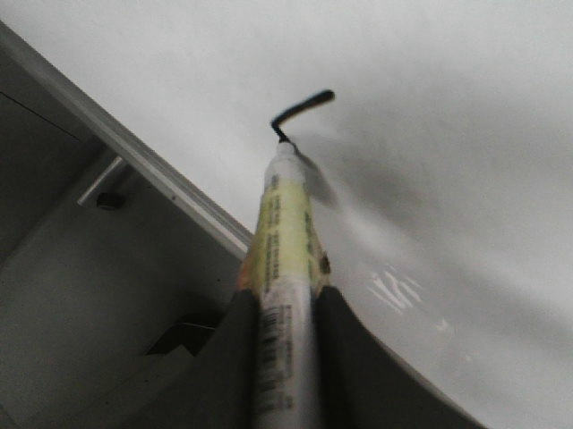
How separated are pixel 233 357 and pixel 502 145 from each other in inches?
3.53

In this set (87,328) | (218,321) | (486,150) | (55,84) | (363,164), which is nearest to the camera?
(486,150)

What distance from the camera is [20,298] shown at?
1212 mm

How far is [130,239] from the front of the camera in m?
1.187

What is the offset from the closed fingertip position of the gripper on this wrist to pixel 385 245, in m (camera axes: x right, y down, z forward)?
(0.035, -0.017, 0.047)

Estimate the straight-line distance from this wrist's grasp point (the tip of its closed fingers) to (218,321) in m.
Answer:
0.954

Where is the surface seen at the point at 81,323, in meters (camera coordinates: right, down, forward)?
(-0.548, 0.310, 1.160)

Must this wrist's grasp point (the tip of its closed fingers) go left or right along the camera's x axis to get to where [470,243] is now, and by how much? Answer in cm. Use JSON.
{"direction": "right", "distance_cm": 5.7}

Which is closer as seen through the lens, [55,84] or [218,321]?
[55,84]

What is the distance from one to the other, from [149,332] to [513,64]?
1.148 m

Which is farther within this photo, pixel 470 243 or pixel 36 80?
pixel 36 80

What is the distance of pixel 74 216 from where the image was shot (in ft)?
4.039

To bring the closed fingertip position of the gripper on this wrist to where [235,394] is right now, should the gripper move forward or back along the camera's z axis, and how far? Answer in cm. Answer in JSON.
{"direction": "back", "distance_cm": 4.7}

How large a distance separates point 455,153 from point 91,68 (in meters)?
0.189

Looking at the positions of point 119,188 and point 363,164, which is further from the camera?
point 119,188

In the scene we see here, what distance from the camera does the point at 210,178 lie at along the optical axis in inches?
8.37

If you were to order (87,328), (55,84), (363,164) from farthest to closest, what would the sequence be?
1. (87,328)
2. (55,84)
3. (363,164)

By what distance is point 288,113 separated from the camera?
16.2 centimetres

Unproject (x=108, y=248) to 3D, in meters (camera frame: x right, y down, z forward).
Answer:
(-0.490, 0.116, 1.192)

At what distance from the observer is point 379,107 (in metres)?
0.138

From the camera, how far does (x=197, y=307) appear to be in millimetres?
1109

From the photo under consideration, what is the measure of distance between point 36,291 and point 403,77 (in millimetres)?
1327

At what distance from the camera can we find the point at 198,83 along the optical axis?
0.184 m

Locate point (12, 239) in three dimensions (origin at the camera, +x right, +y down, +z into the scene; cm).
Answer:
(-78.2, 9.8, 124.5)

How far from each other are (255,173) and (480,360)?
0.375ft

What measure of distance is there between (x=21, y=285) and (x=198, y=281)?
515 millimetres

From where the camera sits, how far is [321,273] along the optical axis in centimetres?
12.3
